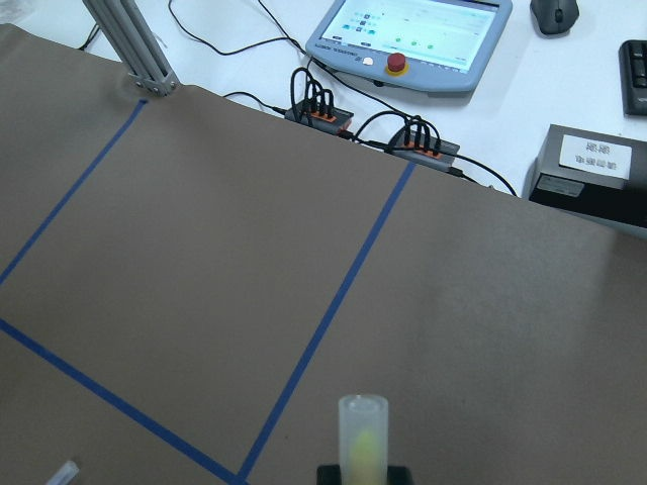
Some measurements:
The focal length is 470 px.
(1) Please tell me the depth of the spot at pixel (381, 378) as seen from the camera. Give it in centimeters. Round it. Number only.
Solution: 47
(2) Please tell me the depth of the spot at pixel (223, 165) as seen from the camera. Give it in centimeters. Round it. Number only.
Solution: 62
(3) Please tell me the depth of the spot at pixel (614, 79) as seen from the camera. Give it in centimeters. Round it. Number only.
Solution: 71
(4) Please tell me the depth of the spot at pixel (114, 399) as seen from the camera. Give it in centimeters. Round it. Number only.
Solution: 49
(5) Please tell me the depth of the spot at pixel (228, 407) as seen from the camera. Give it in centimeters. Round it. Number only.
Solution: 47
